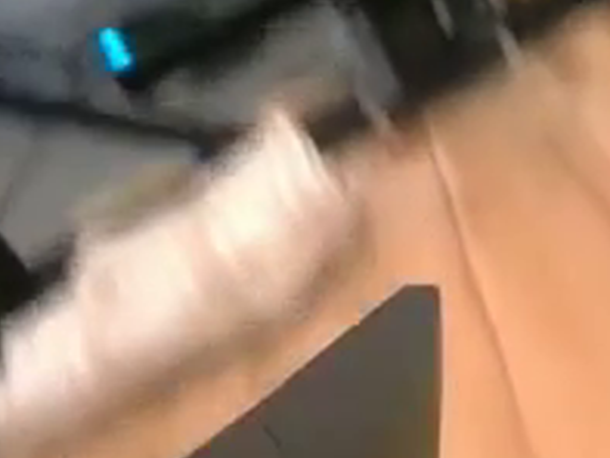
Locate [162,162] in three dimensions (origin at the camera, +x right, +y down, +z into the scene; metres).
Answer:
(-0.118, -0.060, 0.911)

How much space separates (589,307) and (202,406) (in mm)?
229

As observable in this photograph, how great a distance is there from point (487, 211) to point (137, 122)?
0.333 metres

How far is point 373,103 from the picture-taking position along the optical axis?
738mm

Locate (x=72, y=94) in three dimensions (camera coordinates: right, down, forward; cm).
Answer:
(-16.9, -10.3, 79.3)

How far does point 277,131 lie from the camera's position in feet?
2.223

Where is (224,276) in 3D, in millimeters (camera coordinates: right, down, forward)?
(-42, 26, 589)

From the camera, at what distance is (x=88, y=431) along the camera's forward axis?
0.624m

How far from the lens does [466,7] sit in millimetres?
736

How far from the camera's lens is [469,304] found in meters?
0.504

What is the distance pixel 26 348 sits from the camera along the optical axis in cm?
67.9

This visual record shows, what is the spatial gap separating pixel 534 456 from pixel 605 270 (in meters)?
0.108

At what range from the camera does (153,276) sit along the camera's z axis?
64.1cm

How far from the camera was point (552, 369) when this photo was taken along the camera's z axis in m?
0.427

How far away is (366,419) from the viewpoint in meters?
0.075

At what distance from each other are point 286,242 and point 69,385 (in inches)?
5.74
